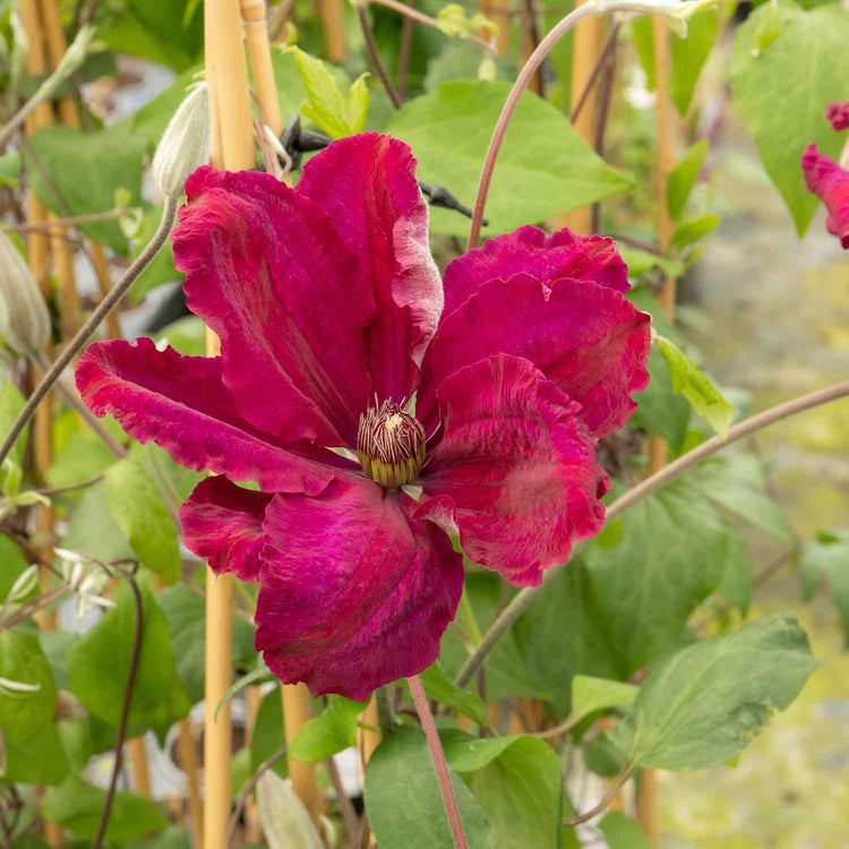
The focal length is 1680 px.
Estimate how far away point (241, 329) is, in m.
0.44
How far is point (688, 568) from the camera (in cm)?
70.4
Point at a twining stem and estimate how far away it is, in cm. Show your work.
Location: (83, 411)
Opposite edges: (35, 356), (123, 456)
Size in the image = √((123 - 35)² + (456 - 356)²) = 133 px
Real size ≈ 4.5 cm
Distance = focal length × real size / size in the image = 1680 × 4.5 / 133 = 56.8 cm
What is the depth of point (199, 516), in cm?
42.6
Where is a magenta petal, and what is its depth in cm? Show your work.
Location: (277, 303)
Opposite edges: (209, 168), (341, 444)
Size in the image = √((341 - 209)² + (444 - 168)²) = 306 px
Real size ≈ 8.1 cm
Distance = focal length × real size / size in the image = 1680 × 8.1 / 306 = 44.5 cm
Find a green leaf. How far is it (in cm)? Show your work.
Location: (521, 164)
Opposite edges: (392, 121), (625, 189)
Size in the image = √((625 - 392)² + (189 - 121)²) = 243 px
Real size ≈ 8.2 cm
Distance = focal length × real size / size in the image = 1680 × 8.2 / 243 = 56.7 cm
